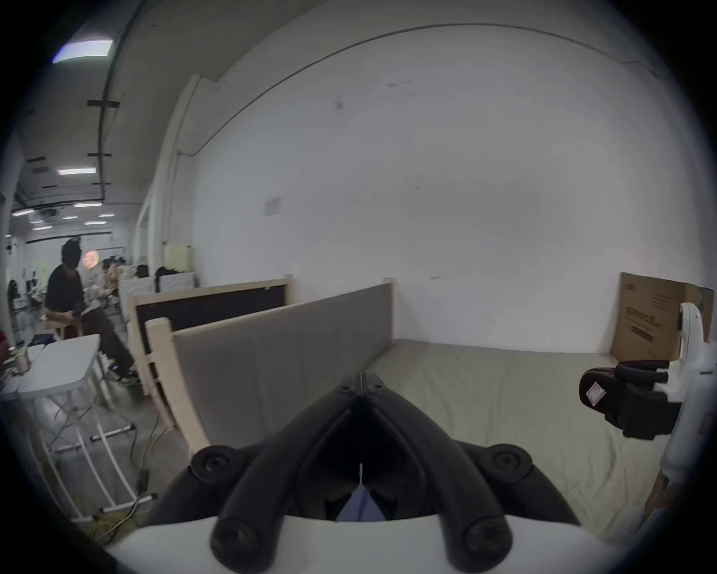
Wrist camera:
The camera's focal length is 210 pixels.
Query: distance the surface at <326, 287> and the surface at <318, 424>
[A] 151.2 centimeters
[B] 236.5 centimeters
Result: A
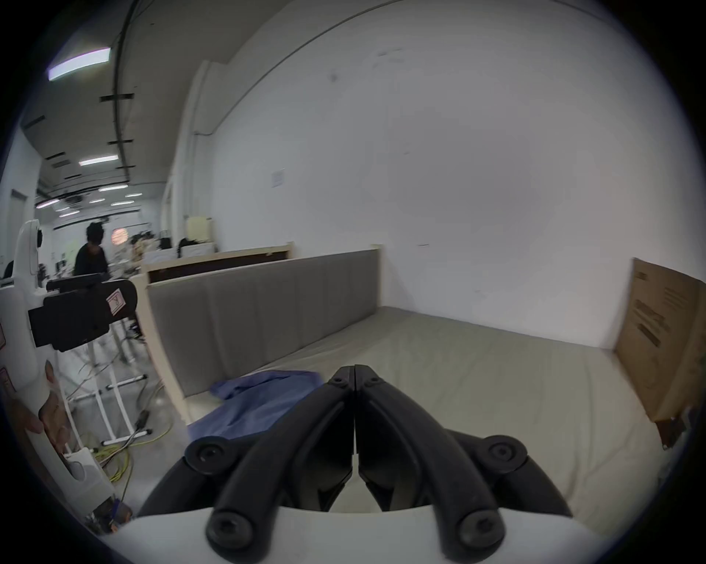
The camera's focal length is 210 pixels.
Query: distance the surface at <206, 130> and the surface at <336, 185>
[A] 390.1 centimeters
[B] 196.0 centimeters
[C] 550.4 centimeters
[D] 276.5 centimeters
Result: A
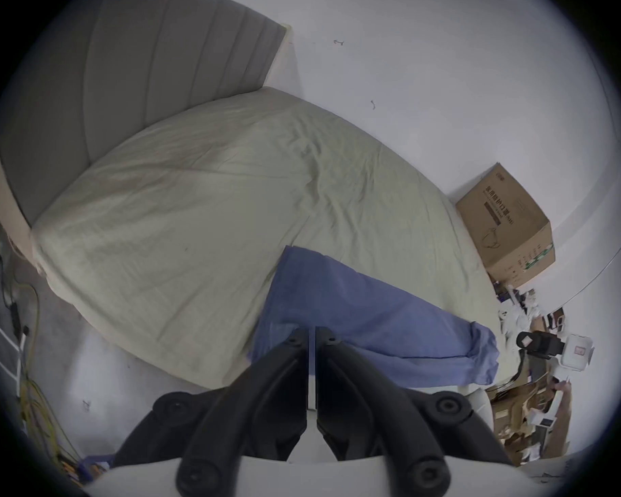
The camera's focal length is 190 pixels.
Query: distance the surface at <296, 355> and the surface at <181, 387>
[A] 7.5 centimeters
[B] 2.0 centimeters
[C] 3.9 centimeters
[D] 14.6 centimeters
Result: D
